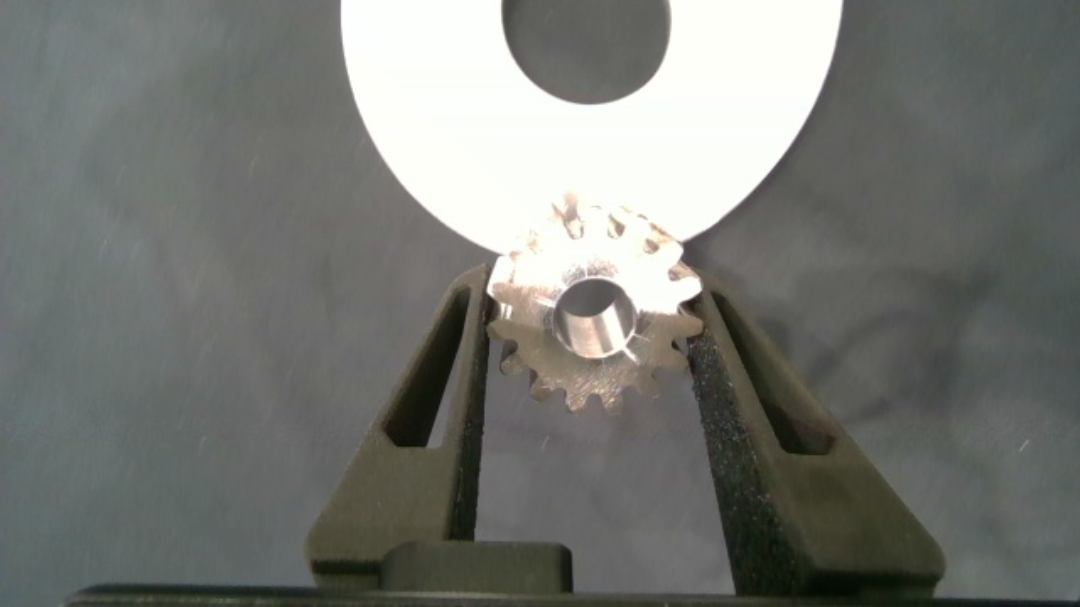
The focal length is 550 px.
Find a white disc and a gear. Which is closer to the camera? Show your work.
White disc: pixel (490, 145), depth ~ 16.6 cm
Gear: pixel (604, 338), depth ~ 11.2 cm
Depths: 11.2 < 16.6
Closer: gear
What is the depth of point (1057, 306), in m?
0.178
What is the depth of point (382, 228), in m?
0.177
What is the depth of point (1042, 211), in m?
0.171
